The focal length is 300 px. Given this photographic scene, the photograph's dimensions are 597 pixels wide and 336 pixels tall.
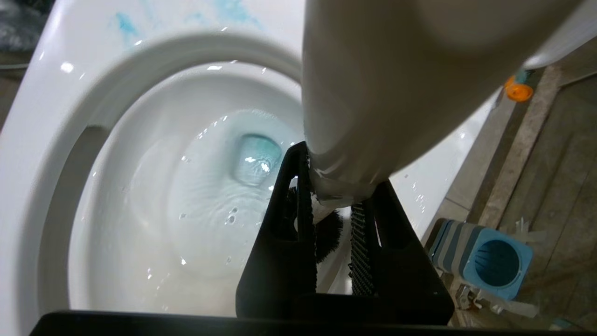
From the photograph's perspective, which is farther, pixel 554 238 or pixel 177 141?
pixel 554 238

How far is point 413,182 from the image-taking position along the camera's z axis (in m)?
0.268

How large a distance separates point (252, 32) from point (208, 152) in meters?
0.195

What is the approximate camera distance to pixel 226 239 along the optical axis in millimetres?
409

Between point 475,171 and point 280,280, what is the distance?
73.6 centimetres

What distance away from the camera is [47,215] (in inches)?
10.75

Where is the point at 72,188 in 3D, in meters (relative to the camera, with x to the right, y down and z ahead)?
(-0.223, 0.023, 0.294)

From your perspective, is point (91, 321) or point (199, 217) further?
point (199, 217)

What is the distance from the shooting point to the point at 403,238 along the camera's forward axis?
0.085 m

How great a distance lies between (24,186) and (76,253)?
0.298ft

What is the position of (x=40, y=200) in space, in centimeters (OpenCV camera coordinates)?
(-22.7, 3.1, 26.3)

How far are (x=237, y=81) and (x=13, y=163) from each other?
21.6cm

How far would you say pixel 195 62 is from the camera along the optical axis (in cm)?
31.1

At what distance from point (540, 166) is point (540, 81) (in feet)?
0.611

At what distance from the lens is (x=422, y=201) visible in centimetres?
26.7

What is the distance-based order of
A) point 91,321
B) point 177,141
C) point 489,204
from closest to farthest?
1. point 91,321
2. point 177,141
3. point 489,204

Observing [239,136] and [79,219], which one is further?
[239,136]

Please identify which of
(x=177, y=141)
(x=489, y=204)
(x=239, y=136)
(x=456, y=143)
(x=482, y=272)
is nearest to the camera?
(x=456, y=143)

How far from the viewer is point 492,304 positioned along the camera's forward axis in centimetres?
55.1

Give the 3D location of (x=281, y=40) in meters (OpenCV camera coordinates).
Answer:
(-0.017, -0.110, 0.266)

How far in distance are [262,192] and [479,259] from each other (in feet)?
1.287

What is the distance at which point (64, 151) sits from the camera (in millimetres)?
271

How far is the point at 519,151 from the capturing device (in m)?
0.642
